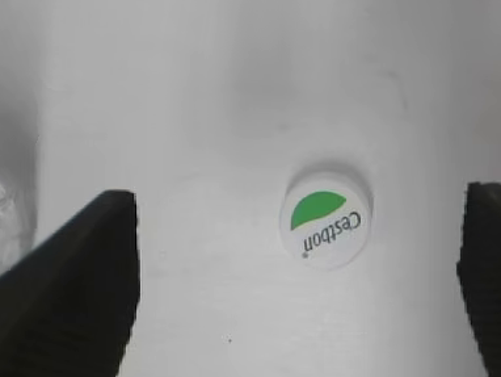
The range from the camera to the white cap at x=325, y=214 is 0.200 meters.
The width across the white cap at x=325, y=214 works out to 0.028 meters.
